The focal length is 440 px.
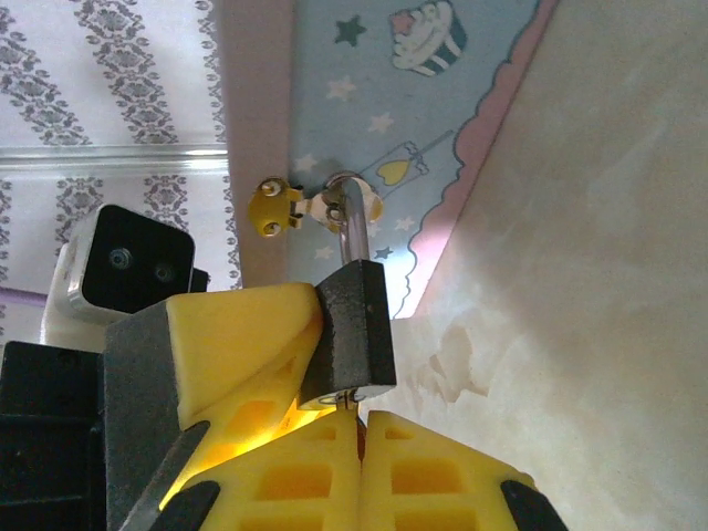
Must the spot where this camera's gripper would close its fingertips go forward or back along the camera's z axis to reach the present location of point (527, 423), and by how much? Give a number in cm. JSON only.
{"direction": "forward", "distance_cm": 2.9}

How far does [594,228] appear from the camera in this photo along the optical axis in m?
0.093

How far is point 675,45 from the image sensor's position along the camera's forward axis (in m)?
0.073

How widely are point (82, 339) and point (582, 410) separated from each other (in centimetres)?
16.1

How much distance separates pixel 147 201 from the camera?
0.746 meters

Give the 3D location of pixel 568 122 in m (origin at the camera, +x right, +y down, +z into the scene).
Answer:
(0.048, -0.034, 0.098)

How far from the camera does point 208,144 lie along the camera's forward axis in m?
0.762

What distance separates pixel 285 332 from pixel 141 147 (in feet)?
2.479

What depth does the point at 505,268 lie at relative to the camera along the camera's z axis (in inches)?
4.99

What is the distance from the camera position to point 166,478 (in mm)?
88

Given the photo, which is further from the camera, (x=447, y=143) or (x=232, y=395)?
(x=447, y=143)

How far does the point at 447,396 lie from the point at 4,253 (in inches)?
30.53

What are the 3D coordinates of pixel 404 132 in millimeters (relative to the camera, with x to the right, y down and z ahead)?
(13, -37, 115)

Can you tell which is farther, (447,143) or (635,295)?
(447,143)

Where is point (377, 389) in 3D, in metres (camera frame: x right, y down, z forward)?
(0.005, 0.024, 0.089)

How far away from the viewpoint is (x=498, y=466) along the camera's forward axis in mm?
68

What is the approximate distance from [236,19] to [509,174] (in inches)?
3.12

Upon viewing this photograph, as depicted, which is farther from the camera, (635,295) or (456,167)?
(456,167)

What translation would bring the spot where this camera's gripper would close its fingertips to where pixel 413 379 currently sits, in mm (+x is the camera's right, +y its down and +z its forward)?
(28, 17, 116)

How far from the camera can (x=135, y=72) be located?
22.87 inches

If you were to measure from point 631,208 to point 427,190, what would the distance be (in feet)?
0.204

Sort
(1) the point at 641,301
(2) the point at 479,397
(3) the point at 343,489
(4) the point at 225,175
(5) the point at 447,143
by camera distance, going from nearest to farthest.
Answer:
1. (3) the point at 343,489
2. (1) the point at 641,301
3. (5) the point at 447,143
4. (2) the point at 479,397
5. (4) the point at 225,175

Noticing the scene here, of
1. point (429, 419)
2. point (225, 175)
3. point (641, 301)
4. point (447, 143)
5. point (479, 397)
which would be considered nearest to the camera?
point (641, 301)

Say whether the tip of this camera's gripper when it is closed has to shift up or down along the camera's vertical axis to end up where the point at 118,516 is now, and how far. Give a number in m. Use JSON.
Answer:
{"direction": "down", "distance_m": 0.018}

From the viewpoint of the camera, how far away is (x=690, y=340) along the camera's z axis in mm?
74

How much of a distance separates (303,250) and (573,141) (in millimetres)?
83

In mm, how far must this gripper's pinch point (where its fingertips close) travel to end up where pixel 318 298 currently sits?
33
